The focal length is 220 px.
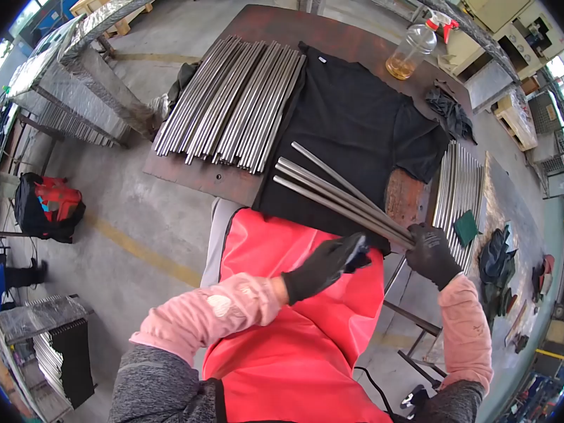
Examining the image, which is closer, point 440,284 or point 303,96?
point 440,284

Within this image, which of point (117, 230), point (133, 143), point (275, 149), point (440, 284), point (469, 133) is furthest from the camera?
point (133, 143)

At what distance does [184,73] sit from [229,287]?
1.611ft

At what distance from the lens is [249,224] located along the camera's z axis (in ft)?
1.606

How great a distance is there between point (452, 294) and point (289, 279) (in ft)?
0.916

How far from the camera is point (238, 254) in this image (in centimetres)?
46.0

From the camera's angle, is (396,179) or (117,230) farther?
(117,230)

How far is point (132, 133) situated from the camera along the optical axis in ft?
3.557

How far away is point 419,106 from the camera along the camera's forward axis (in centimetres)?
47.1

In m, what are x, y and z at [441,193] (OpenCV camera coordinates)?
(0.414, -0.048, 0.449)

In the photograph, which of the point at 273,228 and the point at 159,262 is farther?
the point at 159,262

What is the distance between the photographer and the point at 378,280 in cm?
49.0

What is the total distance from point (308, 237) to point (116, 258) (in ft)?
4.037

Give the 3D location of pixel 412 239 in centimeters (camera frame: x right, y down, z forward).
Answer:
(24.4, 5.2, 34.9)

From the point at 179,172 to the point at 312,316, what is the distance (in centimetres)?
42.5

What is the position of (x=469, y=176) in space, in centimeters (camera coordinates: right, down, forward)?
(53.9, -10.5, 44.5)

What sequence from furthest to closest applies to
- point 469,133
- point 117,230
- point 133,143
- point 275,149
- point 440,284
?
point 133,143
point 117,230
point 469,133
point 275,149
point 440,284

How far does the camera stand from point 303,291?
0.299 m

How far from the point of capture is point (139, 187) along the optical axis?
112.1 cm

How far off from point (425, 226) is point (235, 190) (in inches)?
15.05

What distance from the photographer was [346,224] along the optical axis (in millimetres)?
439

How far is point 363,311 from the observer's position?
43.9 cm

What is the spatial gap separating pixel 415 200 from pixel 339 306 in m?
0.308
